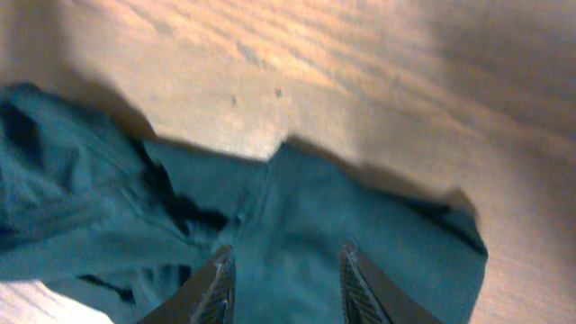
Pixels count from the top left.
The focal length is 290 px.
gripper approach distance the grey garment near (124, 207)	10.1 centimeters.
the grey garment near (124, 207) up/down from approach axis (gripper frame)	4.5 centimeters down.
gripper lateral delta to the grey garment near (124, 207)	11.5 centimeters to the left.
